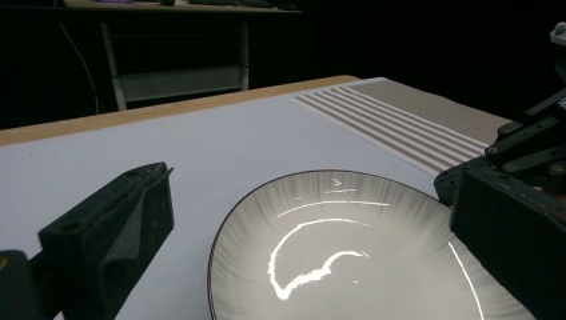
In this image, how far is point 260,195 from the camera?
0.212m

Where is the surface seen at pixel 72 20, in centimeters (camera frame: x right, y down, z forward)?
(-69.5, -46.2, 94.9)

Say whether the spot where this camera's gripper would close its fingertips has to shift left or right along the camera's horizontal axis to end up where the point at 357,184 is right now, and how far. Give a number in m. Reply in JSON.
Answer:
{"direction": "right", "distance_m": 0.052}

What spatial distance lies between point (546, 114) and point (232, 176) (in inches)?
10.46

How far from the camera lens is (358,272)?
206mm

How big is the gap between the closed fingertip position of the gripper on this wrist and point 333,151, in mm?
261

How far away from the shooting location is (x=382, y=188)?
0.238 m

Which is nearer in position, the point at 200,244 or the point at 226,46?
the point at 200,244

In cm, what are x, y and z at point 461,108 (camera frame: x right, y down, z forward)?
(32.4, -9.4, 52.4)

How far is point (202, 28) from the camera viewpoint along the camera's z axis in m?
1.641

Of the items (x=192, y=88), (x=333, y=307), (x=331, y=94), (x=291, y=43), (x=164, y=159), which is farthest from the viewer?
(x=291, y=43)

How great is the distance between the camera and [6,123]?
131.8cm

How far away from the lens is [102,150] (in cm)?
33.2

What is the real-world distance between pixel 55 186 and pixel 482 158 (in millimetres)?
373

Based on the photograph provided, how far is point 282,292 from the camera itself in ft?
0.614

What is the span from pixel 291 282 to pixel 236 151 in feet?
0.633

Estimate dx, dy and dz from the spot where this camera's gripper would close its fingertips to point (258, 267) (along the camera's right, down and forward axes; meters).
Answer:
(-0.026, 0.064, 0.081)

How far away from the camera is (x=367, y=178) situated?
240 mm

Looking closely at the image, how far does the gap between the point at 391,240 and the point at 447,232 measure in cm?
4.0

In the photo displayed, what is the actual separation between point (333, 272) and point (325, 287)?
1.4 centimetres

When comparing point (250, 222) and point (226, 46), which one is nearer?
point (250, 222)

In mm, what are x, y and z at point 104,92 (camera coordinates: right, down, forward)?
(-923, -351, 1488)

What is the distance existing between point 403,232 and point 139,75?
5.434 ft

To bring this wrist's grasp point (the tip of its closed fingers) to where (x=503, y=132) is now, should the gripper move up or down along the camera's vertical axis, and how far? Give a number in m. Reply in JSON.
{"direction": "up", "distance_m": 0.028}

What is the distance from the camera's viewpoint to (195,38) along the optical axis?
1.645 meters

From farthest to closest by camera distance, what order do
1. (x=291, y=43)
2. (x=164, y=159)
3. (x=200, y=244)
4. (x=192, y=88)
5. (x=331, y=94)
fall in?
1. (x=291, y=43)
2. (x=192, y=88)
3. (x=331, y=94)
4. (x=164, y=159)
5. (x=200, y=244)
